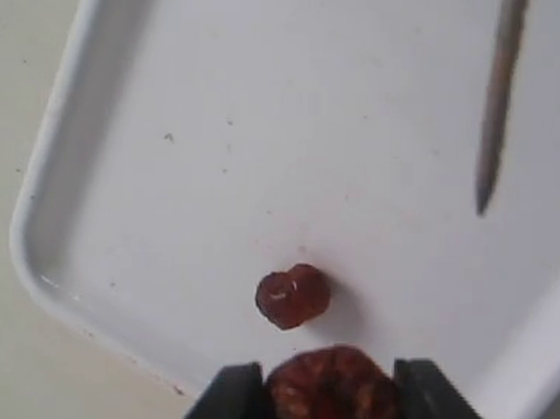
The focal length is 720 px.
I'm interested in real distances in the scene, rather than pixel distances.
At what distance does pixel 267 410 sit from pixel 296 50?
143 mm

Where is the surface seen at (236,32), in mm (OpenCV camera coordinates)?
(-14, -56, 232)

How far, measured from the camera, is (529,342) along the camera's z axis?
22.7 centimetres

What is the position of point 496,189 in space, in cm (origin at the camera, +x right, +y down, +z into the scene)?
(6.6, -0.6, 21.8)

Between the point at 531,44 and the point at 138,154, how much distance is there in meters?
0.135

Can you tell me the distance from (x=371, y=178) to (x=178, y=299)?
0.089 meters

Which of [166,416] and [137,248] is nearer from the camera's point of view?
[137,248]

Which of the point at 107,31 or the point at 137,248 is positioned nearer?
the point at 107,31

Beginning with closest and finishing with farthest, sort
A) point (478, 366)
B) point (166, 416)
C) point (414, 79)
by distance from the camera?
point (414, 79) → point (478, 366) → point (166, 416)

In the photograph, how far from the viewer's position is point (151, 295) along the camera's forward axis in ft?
0.898

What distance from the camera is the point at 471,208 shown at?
22.2 centimetres

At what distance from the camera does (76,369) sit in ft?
0.981

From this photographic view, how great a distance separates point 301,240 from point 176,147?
0.177 ft

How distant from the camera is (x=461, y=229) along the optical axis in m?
0.225

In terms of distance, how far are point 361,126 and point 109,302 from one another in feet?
0.403

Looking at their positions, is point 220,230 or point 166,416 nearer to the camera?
point 220,230

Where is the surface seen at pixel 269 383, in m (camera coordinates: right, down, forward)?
(-0.002, 0.027, 0.113)

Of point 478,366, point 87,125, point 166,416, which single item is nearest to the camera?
point 478,366

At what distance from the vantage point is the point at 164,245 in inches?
10.43

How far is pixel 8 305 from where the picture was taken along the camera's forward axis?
30.1 cm

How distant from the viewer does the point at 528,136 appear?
0.210m

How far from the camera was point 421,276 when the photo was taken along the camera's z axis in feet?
0.768

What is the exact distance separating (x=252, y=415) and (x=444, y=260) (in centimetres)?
13.9
